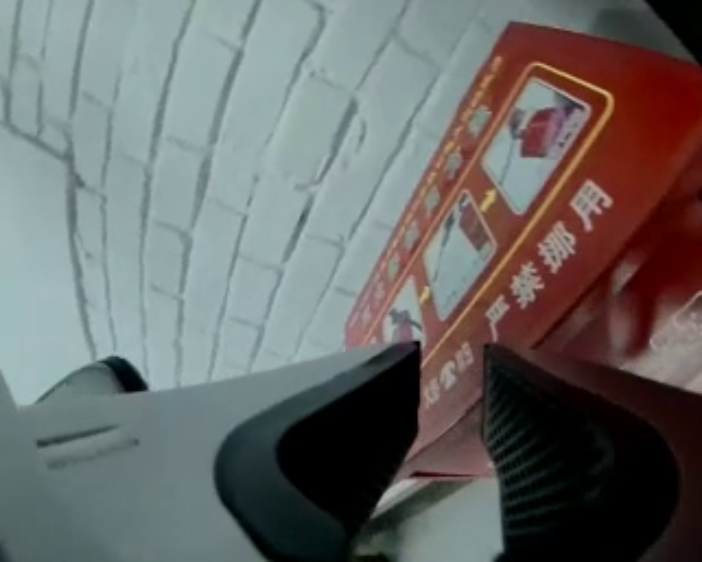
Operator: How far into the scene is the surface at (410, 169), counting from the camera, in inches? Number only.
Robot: 12.8
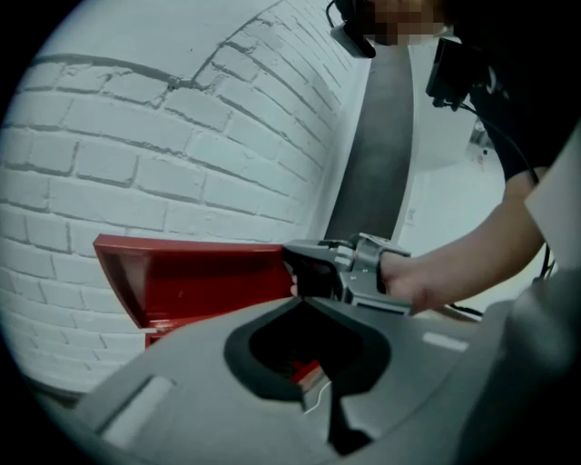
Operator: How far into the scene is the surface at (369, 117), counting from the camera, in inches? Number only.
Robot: 13.8
